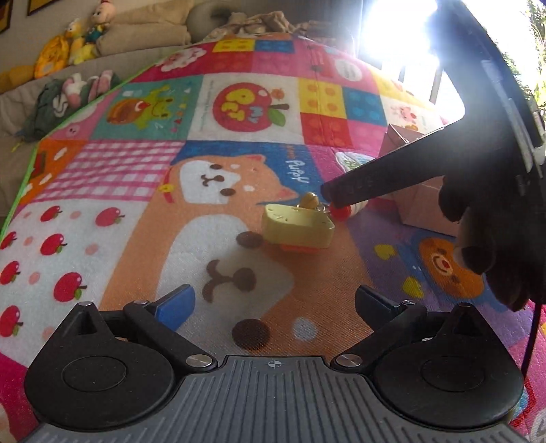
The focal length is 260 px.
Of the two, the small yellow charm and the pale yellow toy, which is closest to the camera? pale yellow toy
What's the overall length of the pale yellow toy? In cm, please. 5.5
